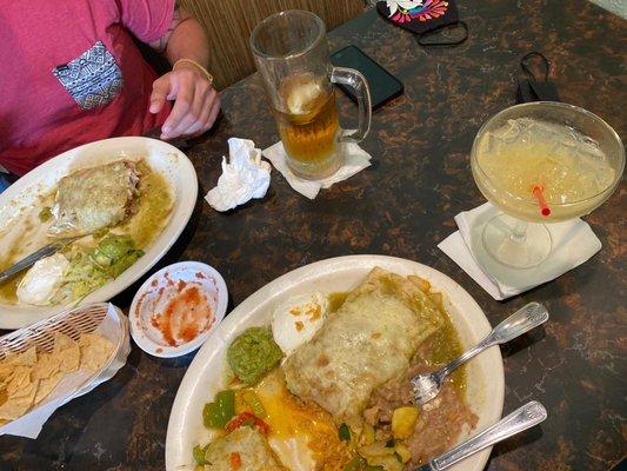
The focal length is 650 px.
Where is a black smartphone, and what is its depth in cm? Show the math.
Location: (371, 73)
Endpoints: (338, 51), (395, 97)
Span in pixels = √((395 - 338)² + (97 - 51)²) = 73 px
Actual span ≈ 8.8 cm
Distance from the camera = focal length · actual span / span in pixels = 650 · 8.8 / 73 = 78.4 cm
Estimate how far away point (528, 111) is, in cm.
59.9
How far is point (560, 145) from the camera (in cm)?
58.6
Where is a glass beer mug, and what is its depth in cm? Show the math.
Location: (307, 91)
Endpoints: (281, 12), (332, 173)
Span in pixels = √((332 - 281)² + (173 - 12)²) = 169 px
Actual span ≈ 17.1 cm
Distance from the camera = focal length · actual span / span in pixels = 650 · 17.1 / 169 = 65.8 cm
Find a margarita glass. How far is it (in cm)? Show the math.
Location: (541, 174)
Endpoints: (488, 253), (585, 110)
Span in pixels = √((585 - 488)² + (253 - 110)²) = 173 px
Actual span ≈ 15.3 cm
Distance from the camera = focal length · actual span / span in pixels = 650 · 15.3 / 173 = 57.5 cm
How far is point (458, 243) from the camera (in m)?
0.645
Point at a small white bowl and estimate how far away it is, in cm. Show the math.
Location: (161, 298)
Endpoints: (135, 343), (214, 270)
Span in pixels = √((214 - 135)² + (343 - 270)²) = 108 px
Actual span ≈ 10.6 cm
Distance from the camera = focal length · actual span / span in pixels = 650 · 10.6 / 108 = 63.8 cm
